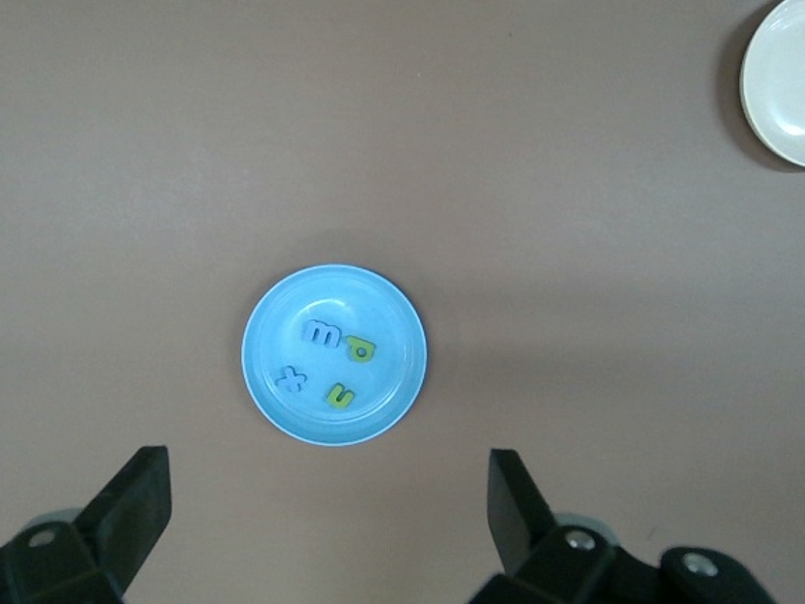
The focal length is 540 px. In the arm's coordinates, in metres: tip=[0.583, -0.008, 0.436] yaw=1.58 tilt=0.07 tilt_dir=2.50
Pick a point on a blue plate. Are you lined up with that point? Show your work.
Blue plate: at (335, 342)
Where the gripper would land: (338, 319)
Error right in the image ≈ -0.003 m
Error up in the image ≈ -0.026 m
Image right, in the arm's axes = (cos(yaw), sin(yaw)) = (cos(1.58), sin(1.58)) = (-0.009, 1.000)
Image up, in the arm's axes = (-sin(yaw), cos(yaw)) = (-1.000, -0.009)
Move = error right × image right + error up × image up = -0.003 × (-0.009, 1.000) + (-0.026) × (-1.000, -0.009) = (0.026, -0.003) m
New position = tip + move = (0.583, -0.008) + (0.026, -0.003) = (0.609, -0.011) m
Distance to move = √(0.026² + (-0.003)²) = 0.026 m
Lined up (within 0.02 m)? 0.026 ≥ 0.02, so no
